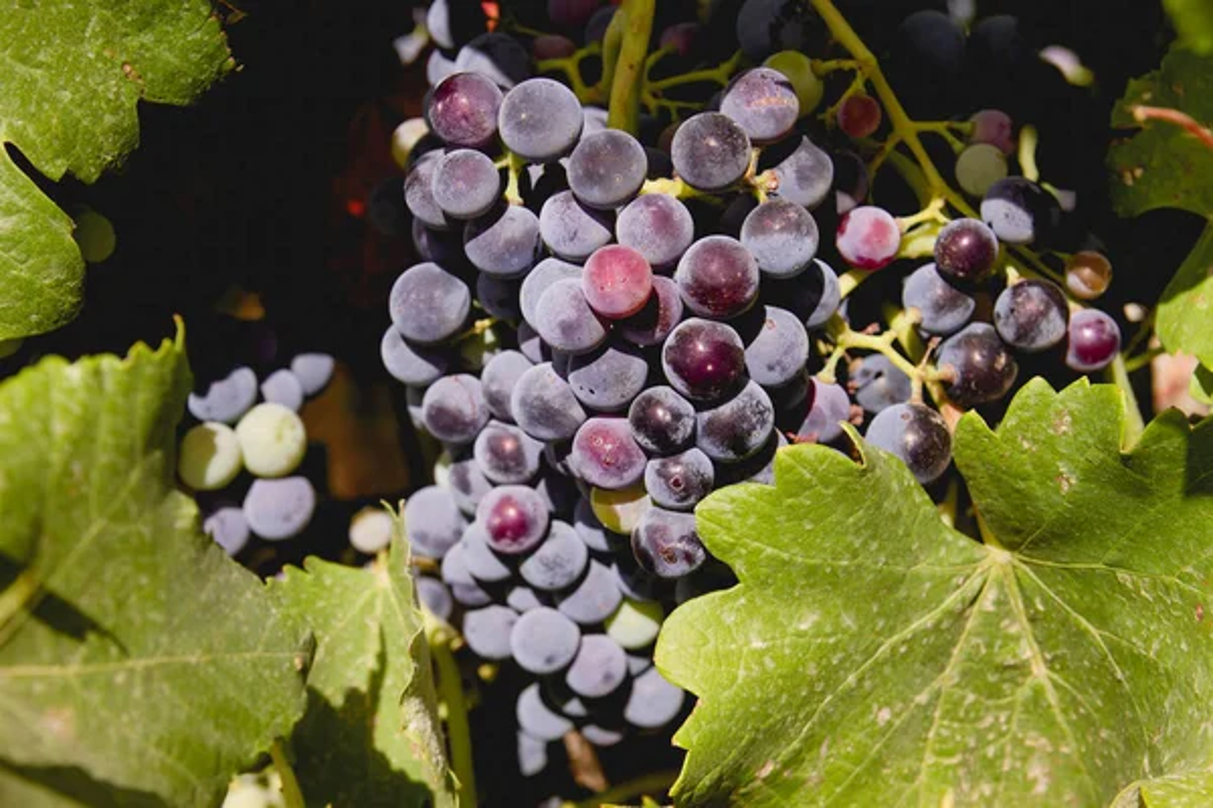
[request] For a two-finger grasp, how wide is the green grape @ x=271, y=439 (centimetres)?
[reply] Best guess: 1.3 centimeters.
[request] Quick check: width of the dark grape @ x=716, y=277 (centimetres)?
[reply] Somewhere near 1.4 centimeters.
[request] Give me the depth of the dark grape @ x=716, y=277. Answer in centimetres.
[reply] 27.5 centimeters.
